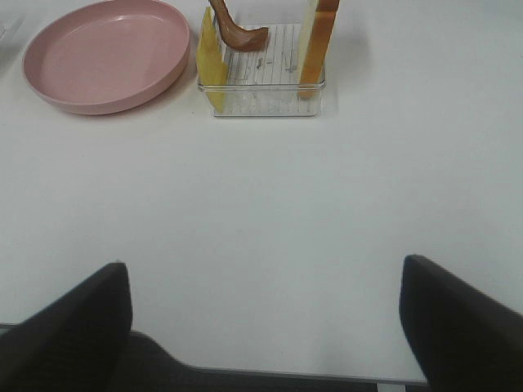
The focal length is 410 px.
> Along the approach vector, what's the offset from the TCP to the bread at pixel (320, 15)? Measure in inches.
11.9
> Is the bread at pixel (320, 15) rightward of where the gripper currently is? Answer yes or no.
yes
